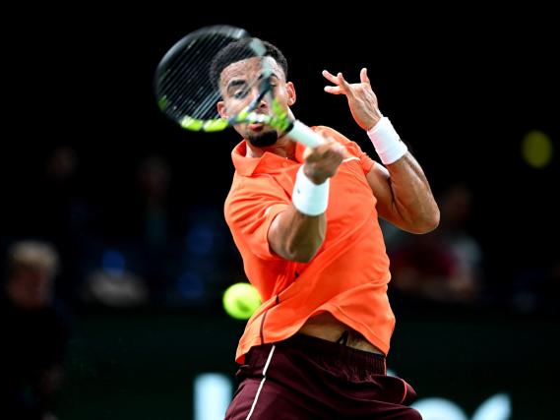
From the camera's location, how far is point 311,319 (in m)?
7.98

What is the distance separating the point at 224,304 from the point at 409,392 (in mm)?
6142

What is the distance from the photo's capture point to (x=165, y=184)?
16.6 meters

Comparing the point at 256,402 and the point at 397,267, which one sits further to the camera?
the point at 397,267

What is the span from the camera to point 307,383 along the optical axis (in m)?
7.88

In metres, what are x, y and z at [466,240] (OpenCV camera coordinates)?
(1.35, 0.22, 16.50)

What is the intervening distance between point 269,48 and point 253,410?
1458 mm

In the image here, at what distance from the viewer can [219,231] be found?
16702 millimetres

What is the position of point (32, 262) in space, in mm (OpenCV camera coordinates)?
(-1420, 300, 13045)

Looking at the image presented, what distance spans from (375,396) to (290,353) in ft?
1.13

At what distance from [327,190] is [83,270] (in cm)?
763

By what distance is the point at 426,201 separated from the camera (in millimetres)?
8532

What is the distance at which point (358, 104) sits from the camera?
28.2 feet

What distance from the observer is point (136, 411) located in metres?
14.0

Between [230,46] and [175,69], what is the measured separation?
0.22 metres

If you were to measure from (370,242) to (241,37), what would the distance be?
0.87 m

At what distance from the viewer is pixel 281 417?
7.81m

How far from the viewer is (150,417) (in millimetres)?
13999

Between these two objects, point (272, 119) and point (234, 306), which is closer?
point (272, 119)

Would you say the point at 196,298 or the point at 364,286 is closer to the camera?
the point at 364,286

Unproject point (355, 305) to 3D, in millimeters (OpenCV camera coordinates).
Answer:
(265, 334, 7938)
